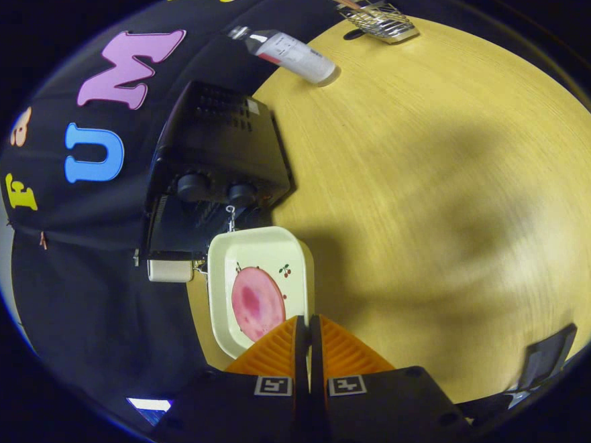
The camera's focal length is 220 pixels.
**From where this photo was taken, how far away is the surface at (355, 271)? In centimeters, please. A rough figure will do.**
Around 23 cm.

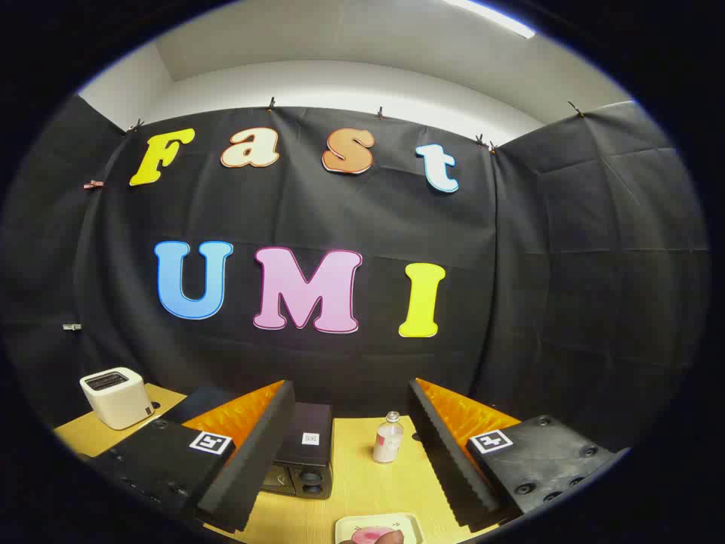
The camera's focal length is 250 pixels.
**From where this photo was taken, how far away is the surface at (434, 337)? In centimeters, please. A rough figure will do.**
Around 87 cm.

